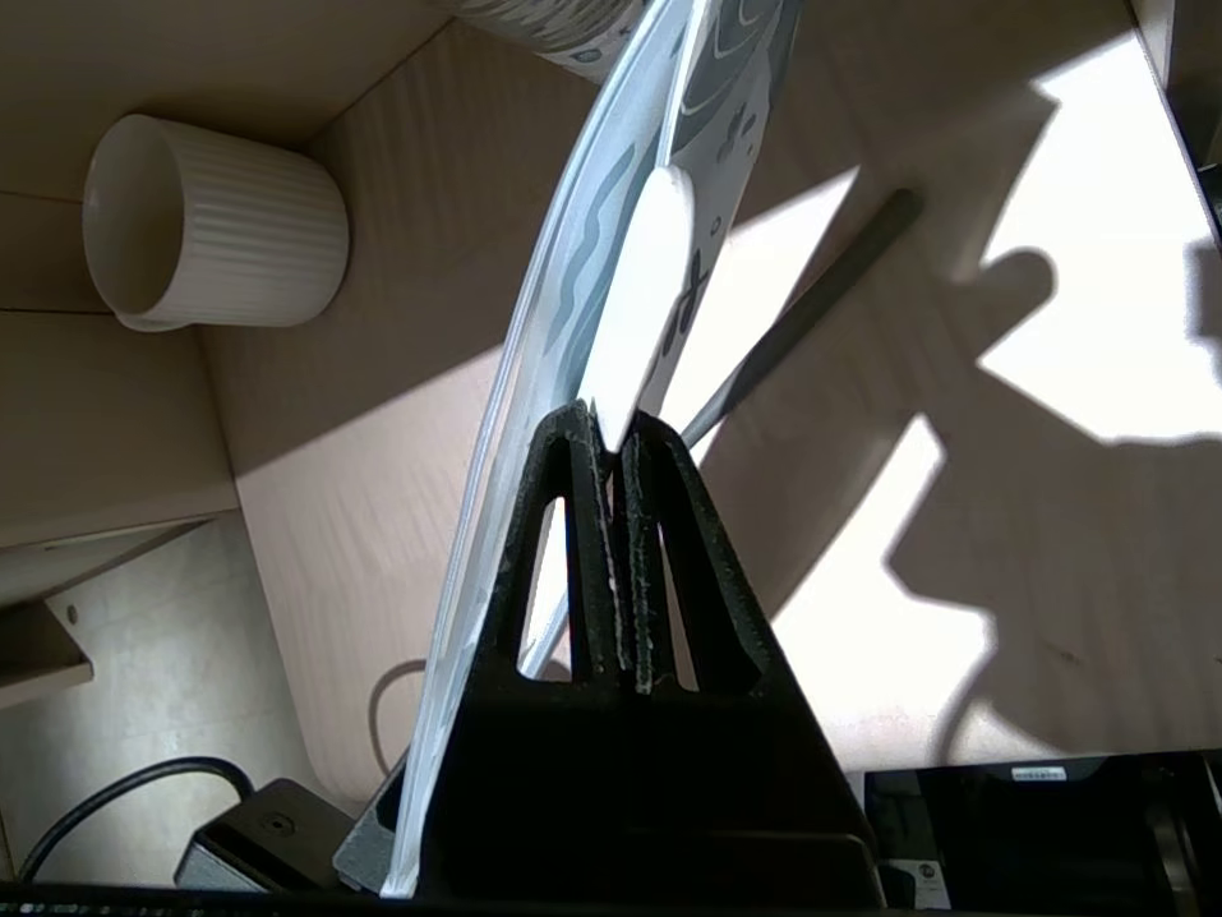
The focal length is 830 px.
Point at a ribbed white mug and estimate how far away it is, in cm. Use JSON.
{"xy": [216, 242], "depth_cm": 39.1}
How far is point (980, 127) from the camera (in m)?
0.25
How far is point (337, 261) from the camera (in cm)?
44.3
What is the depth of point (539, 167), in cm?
36.0
